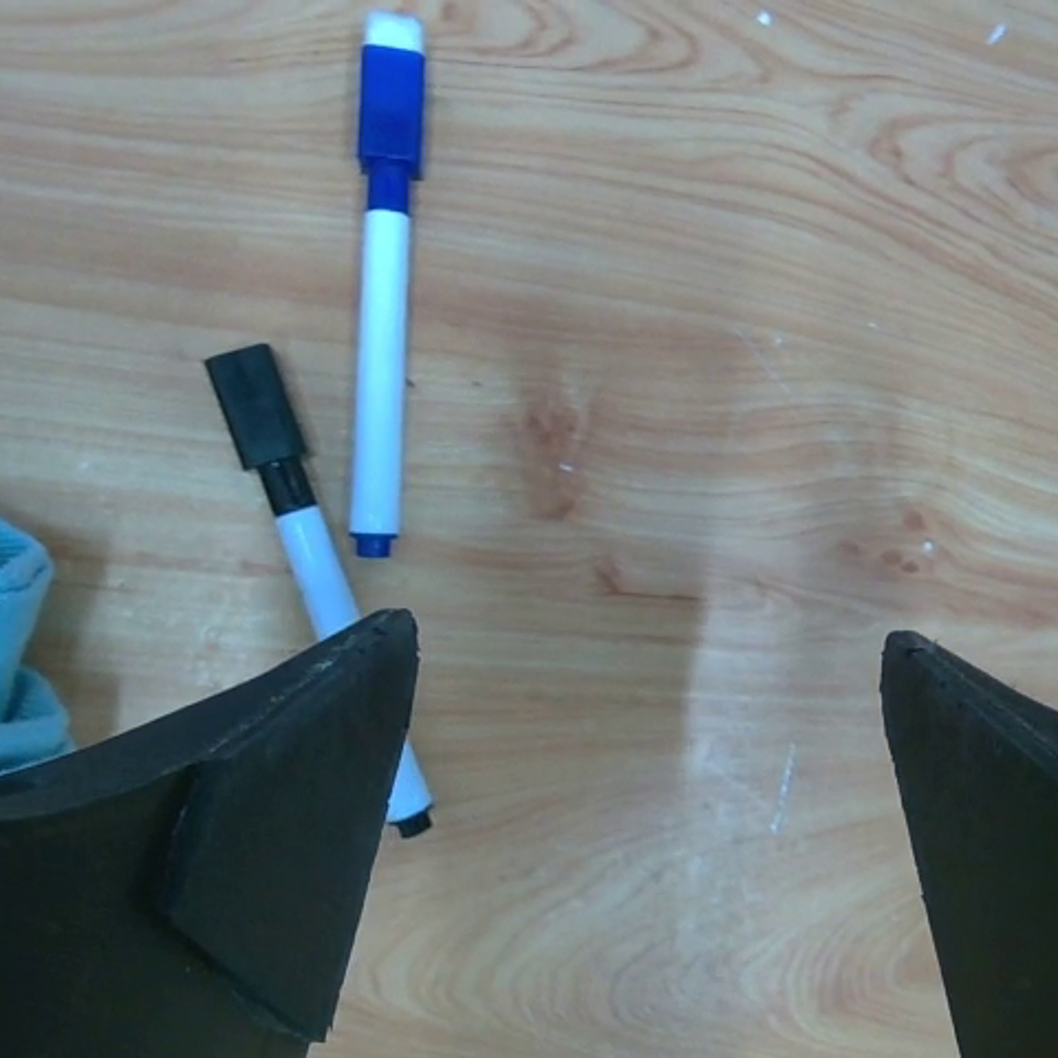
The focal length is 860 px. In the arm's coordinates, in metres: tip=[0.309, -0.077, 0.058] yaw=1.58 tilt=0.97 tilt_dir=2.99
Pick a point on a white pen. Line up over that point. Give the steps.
White pen: at (247, 384)
Spot straight below the gripper: (600, 633)
Offset right in the image ~ -0.075 m
Offset up in the image ~ 0.048 m
Image right, in the arm's axes = (cos(yaw), sin(yaw)) = (cos(1.58), sin(1.58)) = (-0.009, 1.000)
Image up, in the arm's axes = (-sin(yaw), cos(yaw)) = (-1.000, -0.009)
Move = offset right * image right + offset up * image up = -0.075 * (-0.009, 1.000) + 0.048 * (-1.000, -0.009) = (-0.047, -0.075) m
Goal = tip + move = (0.309, -0.077) + (-0.047, -0.075) = (0.262, -0.152) m
Distance to move = sqrt((-0.047)**2 + (-0.075)**2) = 0.089 m
Lined up before the move (within 0.02 m)? 0.089 >= 0.02, so no
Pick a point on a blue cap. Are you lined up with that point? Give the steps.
Blue cap: at (395, 71)
Spot straight below the gripper: (600, 633)
Offset right in the image ~ -0.049 m
Offset up in the image ~ 0.113 m
Image right, in the arm's axes = (cos(yaw), sin(yaw)) = (cos(1.58), sin(1.58)) = (-0.009, 1.000)
Image up, in the arm's axes = (-sin(yaw), cos(yaw)) = (-1.000, -0.009)
Move = offset right * image right + offset up * image up = -0.049 * (-0.009, 1.000) + 0.113 * (-1.000, -0.009) = (-0.113, -0.050) m
Goal = tip + move = (0.309, -0.077) + (-0.113, -0.050) = (0.196, -0.127) m
Distance to move = sqrt((-0.113)**2 + (-0.050)**2) = 0.124 m
Lined up (within 0.02 m)? 0.124 >= 0.02, so no
